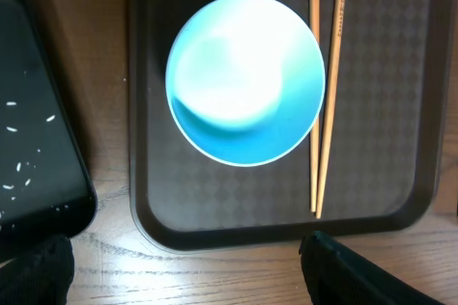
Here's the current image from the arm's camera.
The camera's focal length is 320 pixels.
Tell me the distance between the camera and the bowl at pixel column 245, row 66.
(a) 264 mm
(b) 150 mm
Answer: a
how much do we translate the arm in the plane perpendicular to the gripper's axis to target the bowl at pixel column 245, row 66
(a) 52 mm right, 11 mm up
(b) 52 mm left, 11 mm up
Answer: a
